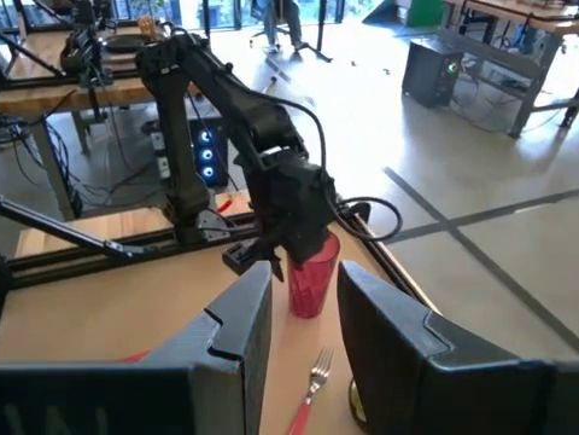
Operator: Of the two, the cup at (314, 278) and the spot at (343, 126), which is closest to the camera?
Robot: the cup at (314, 278)
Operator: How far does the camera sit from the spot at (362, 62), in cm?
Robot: 508.3 cm
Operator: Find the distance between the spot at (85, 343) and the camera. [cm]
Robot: 67.8 cm
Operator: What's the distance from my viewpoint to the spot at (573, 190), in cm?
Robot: 281.5 cm
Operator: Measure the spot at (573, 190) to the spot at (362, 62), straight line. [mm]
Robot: 3084 mm
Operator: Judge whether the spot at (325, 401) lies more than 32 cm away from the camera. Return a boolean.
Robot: true
